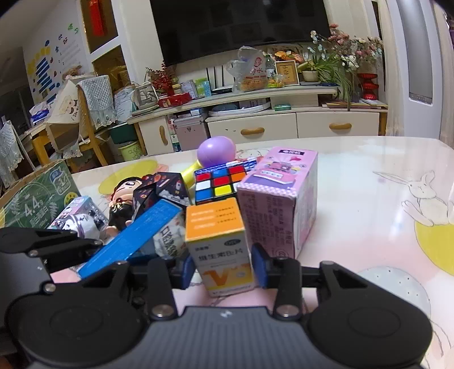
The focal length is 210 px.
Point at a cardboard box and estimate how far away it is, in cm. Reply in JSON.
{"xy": [216, 245], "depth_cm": 9.9}
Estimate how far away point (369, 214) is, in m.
0.167
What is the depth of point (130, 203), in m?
0.204
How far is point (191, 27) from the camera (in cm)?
98.4
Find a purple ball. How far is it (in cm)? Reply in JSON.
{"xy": [216, 150], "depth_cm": 21.6}
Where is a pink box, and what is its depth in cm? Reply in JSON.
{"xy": [278, 194], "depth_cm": 12.1}
